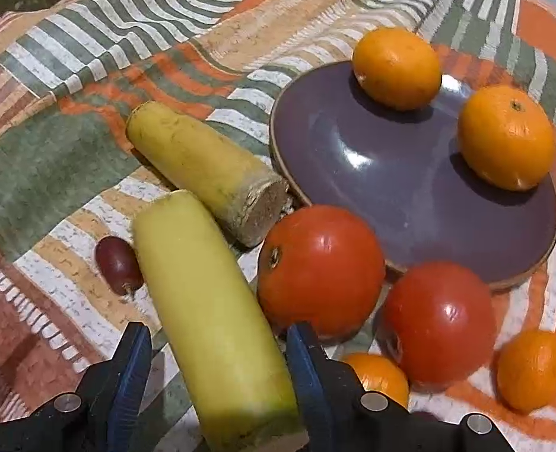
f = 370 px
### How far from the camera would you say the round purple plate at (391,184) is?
It's roughly 20.3 centimeters from the lens.

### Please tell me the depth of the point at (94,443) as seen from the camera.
Close to 6.0 centimeters.

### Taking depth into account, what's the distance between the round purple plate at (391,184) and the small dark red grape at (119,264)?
15.0 centimeters or so.

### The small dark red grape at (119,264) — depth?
14.4 centimeters.

